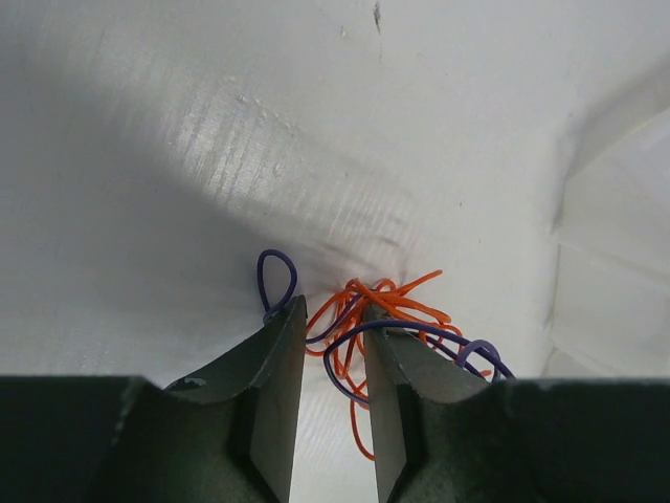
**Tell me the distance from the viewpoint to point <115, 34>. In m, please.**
0.087 metres

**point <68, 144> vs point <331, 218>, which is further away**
point <331, 218>

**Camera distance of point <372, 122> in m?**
0.136 metres

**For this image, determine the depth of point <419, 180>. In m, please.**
0.160 metres

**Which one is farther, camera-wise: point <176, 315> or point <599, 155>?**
point <599, 155>

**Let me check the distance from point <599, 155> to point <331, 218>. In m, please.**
0.148 metres

